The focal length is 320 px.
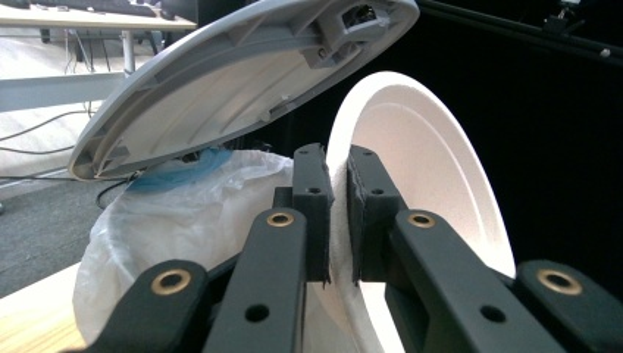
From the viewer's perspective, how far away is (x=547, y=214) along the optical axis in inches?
36.02

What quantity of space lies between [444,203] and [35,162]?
6.633ft

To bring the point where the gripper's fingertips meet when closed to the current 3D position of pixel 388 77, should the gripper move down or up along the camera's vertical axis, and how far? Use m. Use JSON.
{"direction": "up", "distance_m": 0.056}

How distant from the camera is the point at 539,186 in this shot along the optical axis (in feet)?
2.987

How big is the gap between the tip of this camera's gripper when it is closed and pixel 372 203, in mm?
30

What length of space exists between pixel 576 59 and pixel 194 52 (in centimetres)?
102.7

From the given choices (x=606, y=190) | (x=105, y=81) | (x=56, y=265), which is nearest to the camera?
(x=606, y=190)

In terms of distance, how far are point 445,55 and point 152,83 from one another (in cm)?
104.5

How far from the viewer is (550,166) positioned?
0.885m

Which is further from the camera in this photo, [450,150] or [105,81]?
[105,81]

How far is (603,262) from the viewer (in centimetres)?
86.2

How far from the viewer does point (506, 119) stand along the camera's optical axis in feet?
3.028

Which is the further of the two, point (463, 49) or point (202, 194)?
point (463, 49)

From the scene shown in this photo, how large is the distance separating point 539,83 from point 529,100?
0.163ft

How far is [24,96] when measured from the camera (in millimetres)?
1478

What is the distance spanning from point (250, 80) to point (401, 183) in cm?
11.9

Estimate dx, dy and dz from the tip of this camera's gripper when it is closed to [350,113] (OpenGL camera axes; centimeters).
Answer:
(0.6, 2.8, -1.9)

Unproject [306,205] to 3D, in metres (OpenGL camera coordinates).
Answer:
(-0.001, -0.007, -0.084)

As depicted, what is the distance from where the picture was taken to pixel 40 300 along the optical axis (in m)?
0.389

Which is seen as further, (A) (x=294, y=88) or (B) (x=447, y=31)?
(B) (x=447, y=31)

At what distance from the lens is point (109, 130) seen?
5.26 inches

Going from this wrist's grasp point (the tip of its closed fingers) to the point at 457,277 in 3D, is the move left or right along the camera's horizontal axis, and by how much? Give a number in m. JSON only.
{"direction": "right", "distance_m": 0.017}

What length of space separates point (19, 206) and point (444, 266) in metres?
1.788

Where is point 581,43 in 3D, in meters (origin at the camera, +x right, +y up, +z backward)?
(0.678, 0.335, -0.796)

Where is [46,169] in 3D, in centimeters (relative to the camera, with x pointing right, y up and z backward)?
(-131.4, 3.4, -156.5)

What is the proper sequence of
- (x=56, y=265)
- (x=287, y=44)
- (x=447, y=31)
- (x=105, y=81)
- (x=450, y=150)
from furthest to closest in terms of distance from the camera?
(x=105, y=81)
(x=56, y=265)
(x=447, y=31)
(x=450, y=150)
(x=287, y=44)

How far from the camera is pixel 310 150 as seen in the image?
0.119 m
